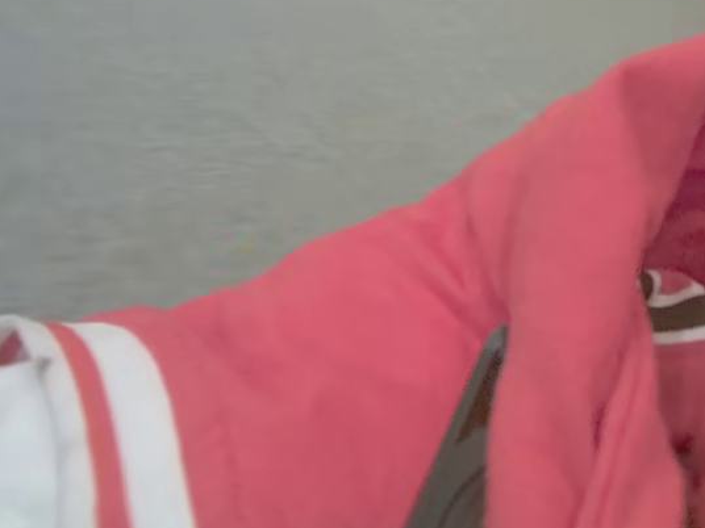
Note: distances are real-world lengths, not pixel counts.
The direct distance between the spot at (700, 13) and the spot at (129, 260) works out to 44.3 centimetres.
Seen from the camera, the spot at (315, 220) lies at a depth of 24.1 centimetres.
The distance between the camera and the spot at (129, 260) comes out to 22.3 centimetres.
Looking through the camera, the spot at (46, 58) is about 29.1 centimetres away.
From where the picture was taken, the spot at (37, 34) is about 30.3 centimetres away.
